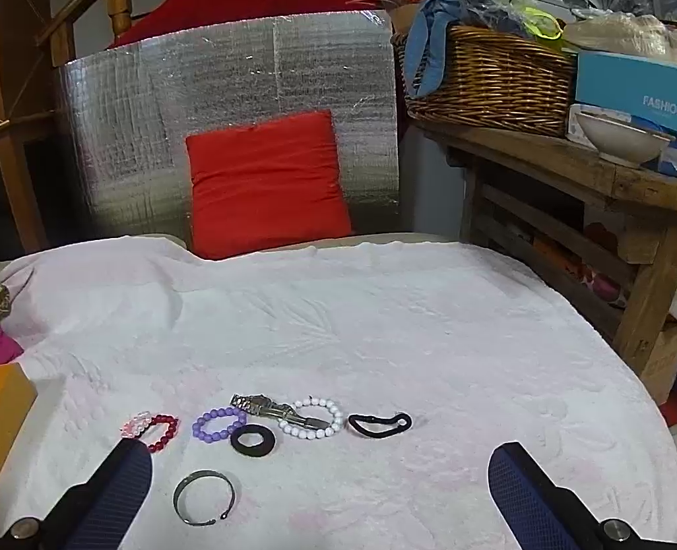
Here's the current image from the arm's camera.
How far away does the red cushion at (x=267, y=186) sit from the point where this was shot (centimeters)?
Its depth is about 100.6 centimeters.
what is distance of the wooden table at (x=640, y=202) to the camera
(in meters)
Depth: 0.427 meters.
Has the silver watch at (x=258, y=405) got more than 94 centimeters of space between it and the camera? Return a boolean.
False
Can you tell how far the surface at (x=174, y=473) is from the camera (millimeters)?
The surface at (x=174, y=473) sits about 353 millimeters away.
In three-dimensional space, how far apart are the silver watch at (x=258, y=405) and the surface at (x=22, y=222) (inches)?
Estimated: 37.6 inches.
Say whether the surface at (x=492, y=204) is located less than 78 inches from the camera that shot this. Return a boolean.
True
